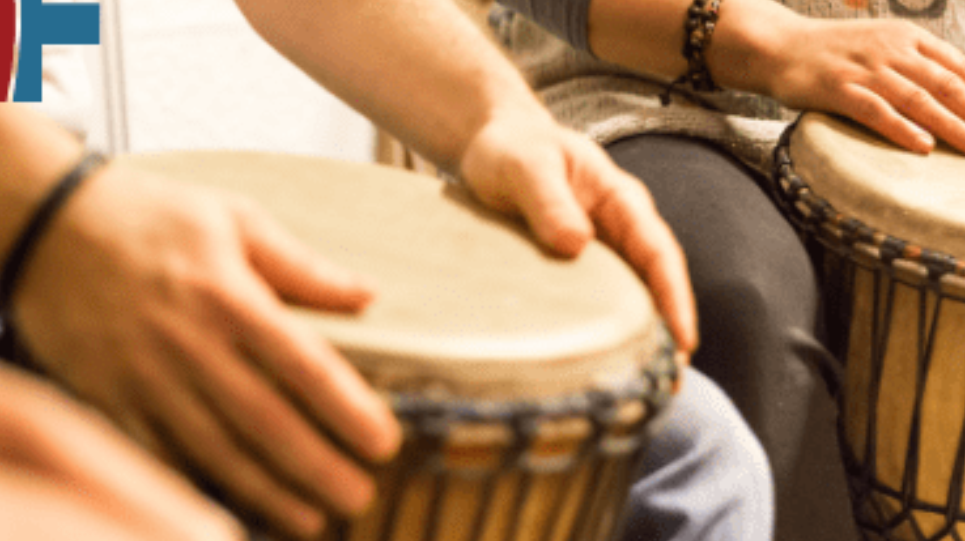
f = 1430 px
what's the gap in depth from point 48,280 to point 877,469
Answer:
The difference in camera distance, point 877,469 minus point 48,280, is 51.0 cm.
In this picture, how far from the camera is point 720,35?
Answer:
The camera is separated from point 720,35 by 109.5 cm.
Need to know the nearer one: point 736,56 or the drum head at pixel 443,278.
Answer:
Of point 736,56 and the drum head at pixel 443,278, the shallower in depth is the drum head at pixel 443,278.
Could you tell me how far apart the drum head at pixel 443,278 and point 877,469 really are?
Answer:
A string stretched from the drum head at pixel 443,278 to point 877,469 would measure 52.6 cm.
